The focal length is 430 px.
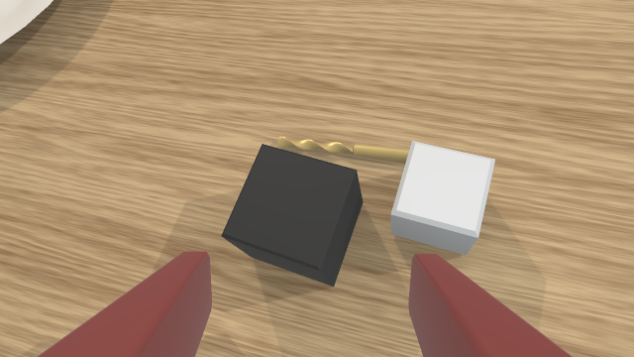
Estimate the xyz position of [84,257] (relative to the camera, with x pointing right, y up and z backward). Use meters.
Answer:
(-0.100, -0.034, -0.187)

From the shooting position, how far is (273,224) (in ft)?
0.461

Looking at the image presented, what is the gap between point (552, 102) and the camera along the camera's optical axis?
179 millimetres

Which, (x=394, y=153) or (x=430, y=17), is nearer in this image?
(x=394, y=153)

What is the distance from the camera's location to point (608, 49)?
184 mm

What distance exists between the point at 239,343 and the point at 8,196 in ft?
0.445

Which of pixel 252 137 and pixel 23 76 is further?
pixel 23 76

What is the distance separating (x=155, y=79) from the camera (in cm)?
21.8

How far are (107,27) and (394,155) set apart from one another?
0.175m

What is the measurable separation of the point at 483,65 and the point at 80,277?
196mm

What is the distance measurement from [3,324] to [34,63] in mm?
137

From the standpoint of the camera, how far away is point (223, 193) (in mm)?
187

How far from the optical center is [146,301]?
7.7cm

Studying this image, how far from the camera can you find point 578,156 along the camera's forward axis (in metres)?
0.169

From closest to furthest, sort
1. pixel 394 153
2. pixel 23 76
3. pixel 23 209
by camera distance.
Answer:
pixel 394 153 → pixel 23 209 → pixel 23 76

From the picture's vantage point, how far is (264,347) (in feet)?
0.527

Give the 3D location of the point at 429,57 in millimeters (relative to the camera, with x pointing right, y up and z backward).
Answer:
(51, 55, -197)

